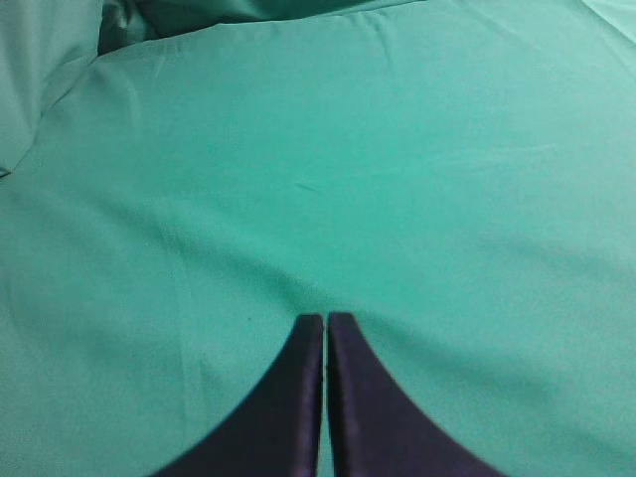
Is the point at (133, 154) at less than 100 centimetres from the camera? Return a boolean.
True

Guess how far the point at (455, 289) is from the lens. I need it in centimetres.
28.2 centimetres.

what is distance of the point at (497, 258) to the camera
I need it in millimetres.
295 millimetres.

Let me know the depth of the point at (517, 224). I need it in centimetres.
31.3 centimetres.

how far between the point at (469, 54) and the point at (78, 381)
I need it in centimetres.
41.8 centimetres.

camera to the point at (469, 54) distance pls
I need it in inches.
18.3 inches.

